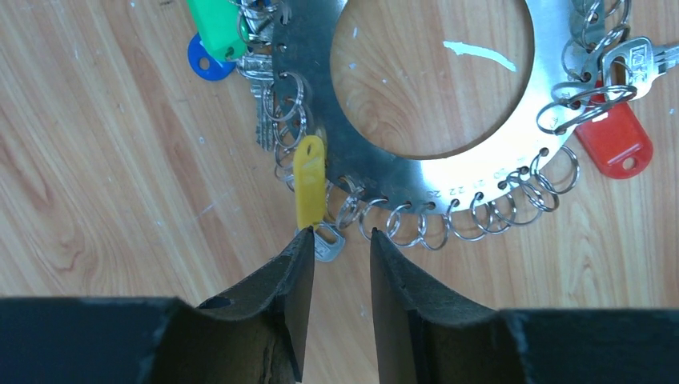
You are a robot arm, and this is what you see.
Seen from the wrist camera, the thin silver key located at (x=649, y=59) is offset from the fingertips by 13 cm right.
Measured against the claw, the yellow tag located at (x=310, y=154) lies left.
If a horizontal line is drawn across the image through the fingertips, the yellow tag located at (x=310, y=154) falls above it.
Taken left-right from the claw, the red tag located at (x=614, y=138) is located 12 cm right.
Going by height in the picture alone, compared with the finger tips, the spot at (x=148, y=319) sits lower.
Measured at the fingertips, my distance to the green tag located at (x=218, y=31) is 11 cm.
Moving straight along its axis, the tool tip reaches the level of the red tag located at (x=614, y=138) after 4 cm.
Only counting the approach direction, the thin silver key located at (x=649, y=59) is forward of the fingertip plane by 5 cm.
